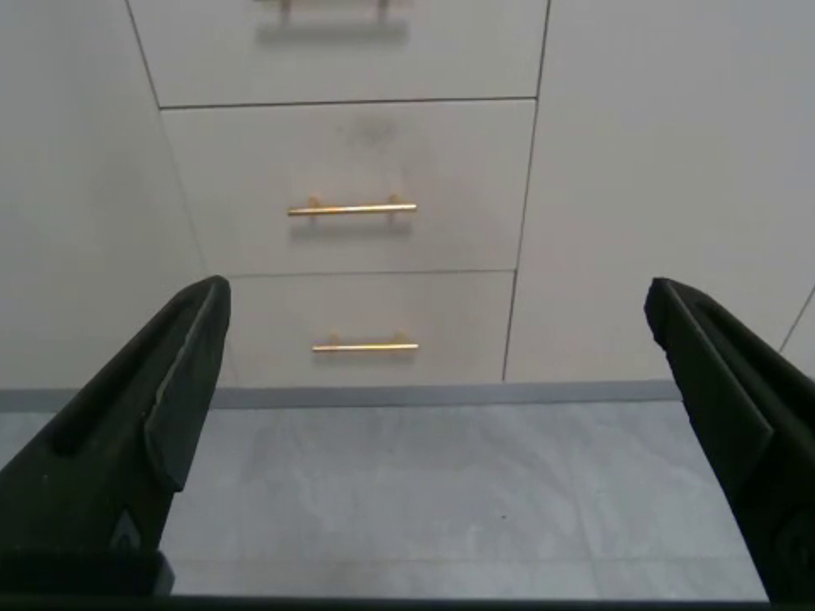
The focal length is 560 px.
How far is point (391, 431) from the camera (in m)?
0.863
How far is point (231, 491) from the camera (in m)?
0.813
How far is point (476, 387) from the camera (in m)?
0.893
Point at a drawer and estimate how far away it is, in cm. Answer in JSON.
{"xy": [236, 51], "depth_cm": 53.7}
